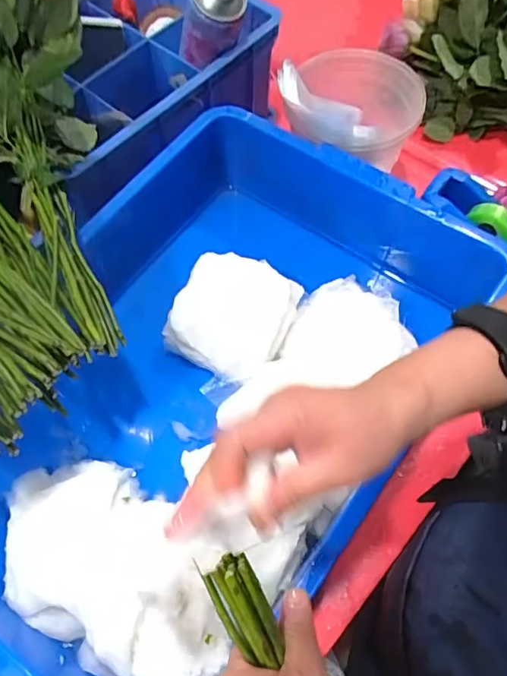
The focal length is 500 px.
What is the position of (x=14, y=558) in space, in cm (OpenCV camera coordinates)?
(-22.3, 20.7, 43.4)

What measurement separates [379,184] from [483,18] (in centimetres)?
35.3

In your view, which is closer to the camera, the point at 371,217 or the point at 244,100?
the point at 371,217

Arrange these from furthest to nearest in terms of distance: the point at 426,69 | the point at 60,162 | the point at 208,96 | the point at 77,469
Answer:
the point at 426,69, the point at 208,96, the point at 60,162, the point at 77,469

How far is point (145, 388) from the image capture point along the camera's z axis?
0.594 m

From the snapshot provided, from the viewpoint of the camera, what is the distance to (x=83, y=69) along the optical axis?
76.0 centimetres

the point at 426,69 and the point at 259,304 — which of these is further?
the point at 426,69

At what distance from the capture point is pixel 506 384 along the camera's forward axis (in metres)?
0.301

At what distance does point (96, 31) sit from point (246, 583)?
2.349ft

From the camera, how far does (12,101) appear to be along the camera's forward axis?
1.703ft

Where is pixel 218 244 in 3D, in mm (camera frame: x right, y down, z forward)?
(-48, -121, 714)

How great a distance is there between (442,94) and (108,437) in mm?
712

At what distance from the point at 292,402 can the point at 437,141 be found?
2.244ft

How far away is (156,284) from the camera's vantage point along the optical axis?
66.6 centimetres

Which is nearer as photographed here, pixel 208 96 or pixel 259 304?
pixel 259 304

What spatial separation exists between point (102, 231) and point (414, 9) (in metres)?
0.568

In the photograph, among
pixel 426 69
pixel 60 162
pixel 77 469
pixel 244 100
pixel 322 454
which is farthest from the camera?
pixel 426 69

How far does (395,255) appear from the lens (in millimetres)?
632

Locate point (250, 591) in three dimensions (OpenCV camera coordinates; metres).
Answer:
(-0.002, 0.151, 0.276)

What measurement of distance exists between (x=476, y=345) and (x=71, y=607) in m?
0.398

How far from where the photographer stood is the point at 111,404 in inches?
22.11

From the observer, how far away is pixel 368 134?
1.988 feet

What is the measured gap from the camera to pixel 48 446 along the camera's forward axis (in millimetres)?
533
